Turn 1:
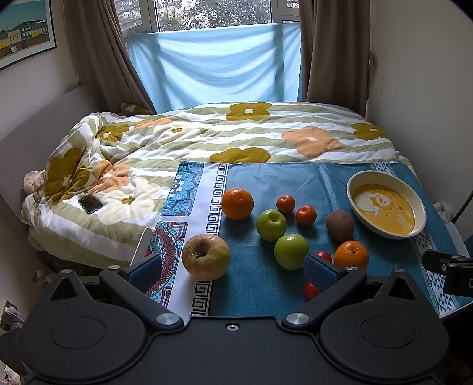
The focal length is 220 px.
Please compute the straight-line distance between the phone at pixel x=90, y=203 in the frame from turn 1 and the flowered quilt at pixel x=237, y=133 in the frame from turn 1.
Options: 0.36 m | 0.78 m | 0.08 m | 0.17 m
0.78 m
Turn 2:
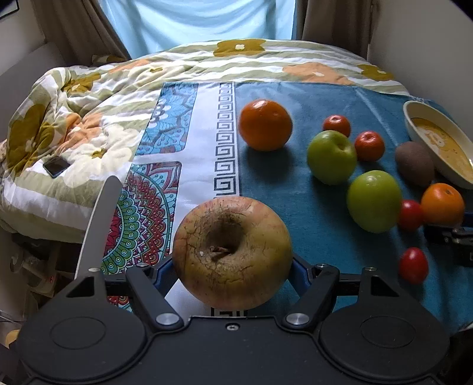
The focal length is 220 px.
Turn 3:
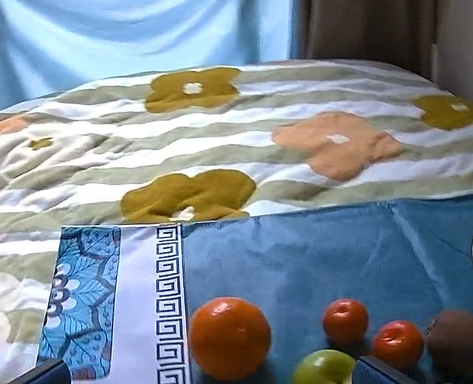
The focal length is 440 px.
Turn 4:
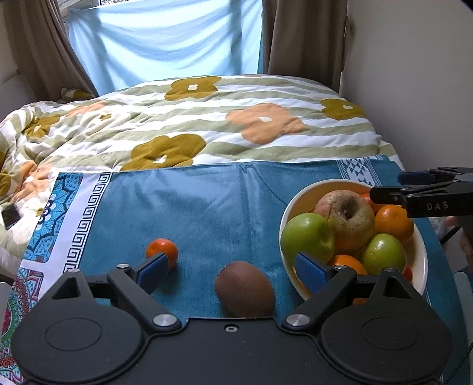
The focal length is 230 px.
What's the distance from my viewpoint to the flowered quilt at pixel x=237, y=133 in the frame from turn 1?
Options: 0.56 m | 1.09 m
1.09 m
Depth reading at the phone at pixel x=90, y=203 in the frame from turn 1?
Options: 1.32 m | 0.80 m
0.80 m
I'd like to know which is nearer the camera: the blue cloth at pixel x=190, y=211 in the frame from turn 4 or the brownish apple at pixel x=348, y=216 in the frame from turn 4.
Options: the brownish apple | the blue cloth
the brownish apple
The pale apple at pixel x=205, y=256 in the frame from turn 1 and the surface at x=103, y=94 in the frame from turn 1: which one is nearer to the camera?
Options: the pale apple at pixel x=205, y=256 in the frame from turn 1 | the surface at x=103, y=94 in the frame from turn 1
the pale apple at pixel x=205, y=256 in the frame from turn 1
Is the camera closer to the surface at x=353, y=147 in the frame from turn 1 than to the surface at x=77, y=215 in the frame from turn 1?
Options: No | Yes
No
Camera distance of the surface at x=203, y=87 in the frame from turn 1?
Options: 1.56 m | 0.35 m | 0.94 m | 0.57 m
1.56 m
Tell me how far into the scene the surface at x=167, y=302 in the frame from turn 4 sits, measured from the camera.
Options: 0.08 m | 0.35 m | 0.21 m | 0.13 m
0.21 m
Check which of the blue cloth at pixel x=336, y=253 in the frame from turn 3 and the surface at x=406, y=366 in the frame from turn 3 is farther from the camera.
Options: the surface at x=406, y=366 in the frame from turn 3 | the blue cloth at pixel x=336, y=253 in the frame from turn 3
the blue cloth at pixel x=336, y=253 in the frame from turn 3
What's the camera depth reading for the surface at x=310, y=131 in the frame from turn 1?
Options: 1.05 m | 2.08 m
1.05 m
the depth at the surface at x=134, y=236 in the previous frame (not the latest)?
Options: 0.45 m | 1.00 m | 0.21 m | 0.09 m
0.45 m
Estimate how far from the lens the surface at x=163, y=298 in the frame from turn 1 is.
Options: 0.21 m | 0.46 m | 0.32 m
0.32 m
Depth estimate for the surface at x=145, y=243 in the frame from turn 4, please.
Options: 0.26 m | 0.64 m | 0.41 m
0.26 m
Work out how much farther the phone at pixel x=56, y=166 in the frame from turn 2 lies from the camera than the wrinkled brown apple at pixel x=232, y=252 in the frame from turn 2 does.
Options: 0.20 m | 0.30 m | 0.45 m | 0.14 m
0.45 m
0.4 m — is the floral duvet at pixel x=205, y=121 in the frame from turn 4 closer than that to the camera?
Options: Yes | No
No
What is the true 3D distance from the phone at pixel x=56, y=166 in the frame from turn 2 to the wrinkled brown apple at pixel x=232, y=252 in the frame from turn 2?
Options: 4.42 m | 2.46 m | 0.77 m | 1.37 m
0.77 m
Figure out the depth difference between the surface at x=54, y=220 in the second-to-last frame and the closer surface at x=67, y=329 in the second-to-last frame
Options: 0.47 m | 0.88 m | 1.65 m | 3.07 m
0.47 m
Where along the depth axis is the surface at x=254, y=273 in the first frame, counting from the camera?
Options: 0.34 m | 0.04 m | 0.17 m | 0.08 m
0.34 m
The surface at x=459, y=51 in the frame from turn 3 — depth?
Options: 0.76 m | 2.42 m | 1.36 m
1.36 m
